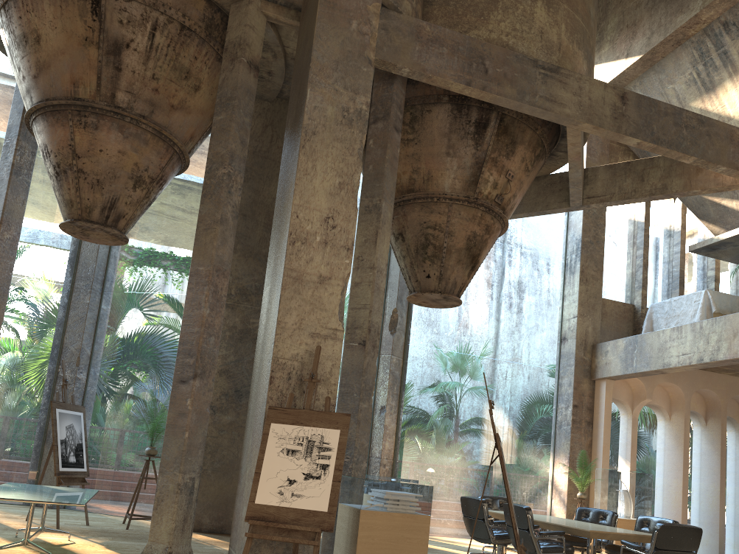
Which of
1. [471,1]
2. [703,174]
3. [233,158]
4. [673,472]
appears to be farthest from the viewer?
[673,472]

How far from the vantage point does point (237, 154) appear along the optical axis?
7.59 meters

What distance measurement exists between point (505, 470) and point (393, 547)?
1436 mm

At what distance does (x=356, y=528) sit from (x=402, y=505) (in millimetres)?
24622

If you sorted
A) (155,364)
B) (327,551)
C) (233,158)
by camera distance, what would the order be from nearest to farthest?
(327,551), (233,158), (155,364)

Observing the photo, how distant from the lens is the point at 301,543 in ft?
15.0

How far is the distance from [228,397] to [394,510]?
21.6 metres

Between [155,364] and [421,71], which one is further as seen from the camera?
[155,364]

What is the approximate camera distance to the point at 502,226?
9.76 m

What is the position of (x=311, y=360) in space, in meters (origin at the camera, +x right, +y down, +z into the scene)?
(-0.52, 0.74, 5.73)

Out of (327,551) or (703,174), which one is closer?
(327,551)

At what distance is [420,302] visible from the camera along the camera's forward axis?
32.2 ft

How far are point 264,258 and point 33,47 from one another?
3693 millimetres

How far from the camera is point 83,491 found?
6707 millimetres

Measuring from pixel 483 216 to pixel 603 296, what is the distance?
5339 centimetres

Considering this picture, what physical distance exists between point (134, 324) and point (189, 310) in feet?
163

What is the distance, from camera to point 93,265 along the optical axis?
10575 millimetres

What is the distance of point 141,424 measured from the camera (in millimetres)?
37920

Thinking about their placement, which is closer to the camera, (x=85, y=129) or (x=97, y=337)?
(x=85, y=129)

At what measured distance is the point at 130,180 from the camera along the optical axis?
8119mm

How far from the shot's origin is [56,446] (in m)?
7.82

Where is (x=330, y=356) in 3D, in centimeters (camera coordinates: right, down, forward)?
(-35, 72, 579)

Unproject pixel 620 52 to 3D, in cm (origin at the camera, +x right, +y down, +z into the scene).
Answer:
(503, -445, 1373)
